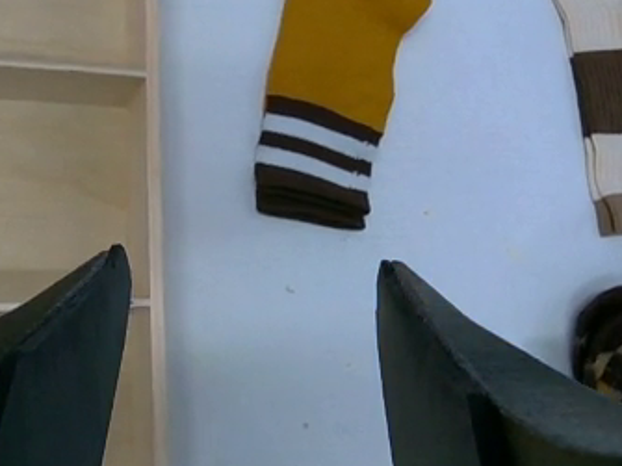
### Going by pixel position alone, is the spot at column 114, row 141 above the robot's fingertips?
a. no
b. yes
b.

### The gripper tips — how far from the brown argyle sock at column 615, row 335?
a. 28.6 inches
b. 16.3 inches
b.

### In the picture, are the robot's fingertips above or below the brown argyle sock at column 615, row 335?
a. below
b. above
b.

